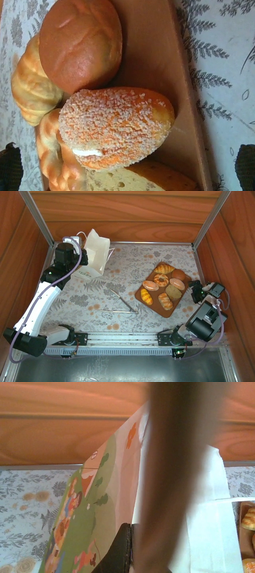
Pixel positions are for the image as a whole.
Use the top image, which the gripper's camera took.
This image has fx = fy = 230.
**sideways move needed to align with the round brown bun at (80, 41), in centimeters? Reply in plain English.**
Measured left/right from the fingertips, the round brown bun at (80, 41) sits 3.6 cm left.

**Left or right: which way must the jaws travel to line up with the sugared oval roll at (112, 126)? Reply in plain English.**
With the gripper as reference, the sugared oval roll at (112, 126) sits to the left.

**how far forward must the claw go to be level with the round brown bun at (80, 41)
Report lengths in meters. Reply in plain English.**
Along the tool axis, the round brown bun at (80, 41) sits beyond the tool tip by 0.095 m.

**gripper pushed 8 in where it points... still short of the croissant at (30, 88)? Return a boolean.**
False

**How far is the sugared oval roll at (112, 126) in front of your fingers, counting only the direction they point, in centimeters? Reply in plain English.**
Along where the gripper points, the separation between its tips and the sugared oval roll at (112, 126) is 4.6 cm.

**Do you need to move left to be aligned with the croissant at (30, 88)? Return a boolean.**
True

